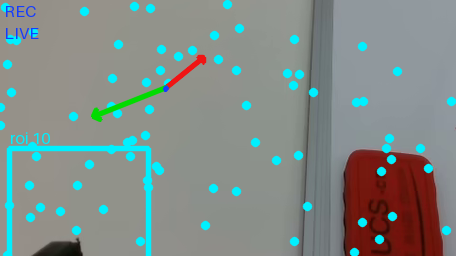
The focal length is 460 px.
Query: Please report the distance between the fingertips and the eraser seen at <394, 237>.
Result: The fingertips are 0.235 m from the eraser seen at <394, 237>.
